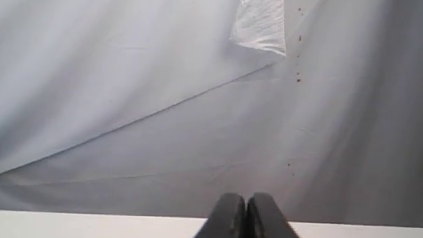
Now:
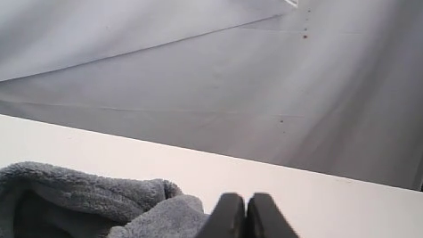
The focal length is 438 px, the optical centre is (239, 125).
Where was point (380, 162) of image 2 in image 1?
[393, 190]
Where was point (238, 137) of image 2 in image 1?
[249, 186]
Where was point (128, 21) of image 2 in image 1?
[129, 93]
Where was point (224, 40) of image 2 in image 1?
[222, 96]
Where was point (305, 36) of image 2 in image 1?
[298, 80]
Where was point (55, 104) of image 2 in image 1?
[70, 181]
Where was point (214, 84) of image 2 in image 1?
[218, 138]
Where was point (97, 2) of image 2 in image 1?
[98, 79]
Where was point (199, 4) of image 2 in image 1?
[193, 67]
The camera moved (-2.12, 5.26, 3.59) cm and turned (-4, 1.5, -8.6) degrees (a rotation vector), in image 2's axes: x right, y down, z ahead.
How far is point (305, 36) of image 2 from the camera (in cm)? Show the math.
Same point in image 1: (298, 80)
Lens distortion: small
With the camera's turn undone = (298, 80) rotated by (4, -1.5, 8.6) degrees = (295, 58)
Shift in y = 58 - 36 = 22 px
Pixels from centre = 58 - 125 = -67 px
Depth = (focal length · move down - pixels from centre · move ahead) / shift = (438 · 5.26 - (-67) · 3.59) / 22 = (2303.88 - (-240.53)) / 22 = 2544.41 / 22 = 115.7 cm
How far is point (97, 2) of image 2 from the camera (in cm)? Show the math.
Same point in image 1: (98, 79)
Lens distortion: small
With the camera's turn undone = (98, 79) rotated by (4, -1.5, 8.6) degrees = (95, 25)
Shift in y = 25 - 2 = 23 px
Pixels from centre = 25 - 125 = -100 px
Depth = (focal length · move down - pixels from centre · move ahead) / shift = (438 · 5.26 - (-100) · 3.59) / 23 = (2303.88 - (-359)) / 23 = 2662.88 / 23 = 115.8 cm
